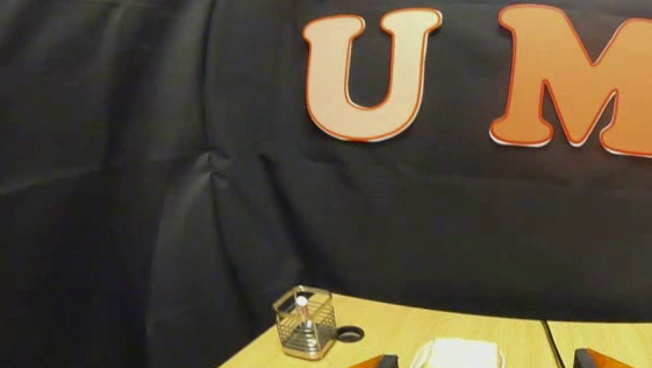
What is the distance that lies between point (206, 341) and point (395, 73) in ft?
2.633

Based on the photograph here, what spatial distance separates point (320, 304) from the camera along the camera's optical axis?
0.581m

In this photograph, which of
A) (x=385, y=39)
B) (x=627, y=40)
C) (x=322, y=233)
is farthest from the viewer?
(x=322, y=233)

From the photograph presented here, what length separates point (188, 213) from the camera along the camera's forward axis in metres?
0.813

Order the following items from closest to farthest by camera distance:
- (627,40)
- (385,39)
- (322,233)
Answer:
(627,40) < (385,39) < (322,233)

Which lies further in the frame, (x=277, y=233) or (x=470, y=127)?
(x=277, y=233)

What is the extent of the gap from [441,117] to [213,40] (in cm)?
59.4

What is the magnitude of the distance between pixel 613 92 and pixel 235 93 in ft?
2.628

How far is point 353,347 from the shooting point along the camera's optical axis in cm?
58.2

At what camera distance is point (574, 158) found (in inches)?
21.93

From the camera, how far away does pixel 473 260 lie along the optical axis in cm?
69.5

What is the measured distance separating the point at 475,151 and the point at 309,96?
0.375 metres

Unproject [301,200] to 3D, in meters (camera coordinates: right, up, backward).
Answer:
(-0.058, -0.043, -0.867)

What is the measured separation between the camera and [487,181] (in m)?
0.650

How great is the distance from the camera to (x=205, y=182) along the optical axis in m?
0.849

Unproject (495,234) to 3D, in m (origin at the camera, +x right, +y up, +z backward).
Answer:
(0.325, -0.114, -0.661)

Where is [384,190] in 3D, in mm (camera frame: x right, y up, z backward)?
(120, -15, -761)

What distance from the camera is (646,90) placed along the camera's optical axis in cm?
45.8

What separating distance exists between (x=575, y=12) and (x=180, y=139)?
86.2 centimetres

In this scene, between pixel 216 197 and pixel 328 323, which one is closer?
pixel 328 323

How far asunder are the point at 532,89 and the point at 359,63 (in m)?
0.348

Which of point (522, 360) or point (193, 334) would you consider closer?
point (522, 360)

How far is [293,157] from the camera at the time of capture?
85.5cm
